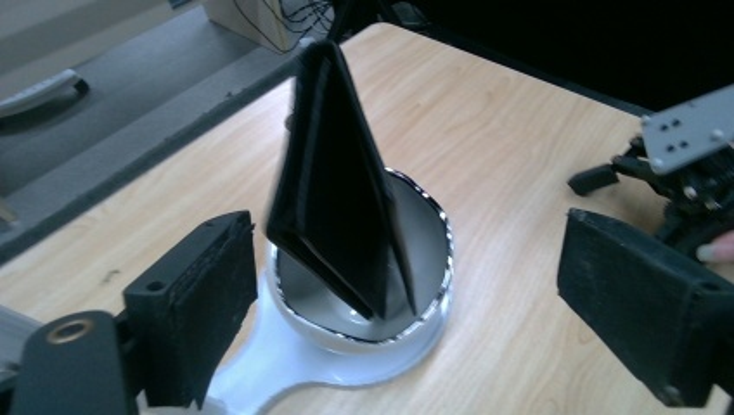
Prompt: Range to the spot at (440, 363)? A rough figure will do.
Response: 30 cm

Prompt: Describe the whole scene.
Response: A thin black folded object stands upright in a round white holder with a shiny rim, on a light wooden table. Black gripper jaws are on either side of it, and another mechanical device with a grey plate is at the right, with a fingertip just visible beside it. Grey floor and some dark cables can be seen beyond the table.

Prompt: For this photo, is the spot at (431, 80) or the spot at (61, 70) closer to the camera?
Response: the spot at (431, 80)

Prompt: From this vantage point, how far off is the white bowl-shaped stand at (424, 234)? A rough figure will do.
Response: 29 cm

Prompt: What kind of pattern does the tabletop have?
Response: The tabletop has a light wood-grain pattern.

Prompt: From this vantage point, how far off is the spot at (492, 182)? A rough figure will do.
Response: 40 cm

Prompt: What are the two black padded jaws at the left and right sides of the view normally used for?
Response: Gripping and holding objects.

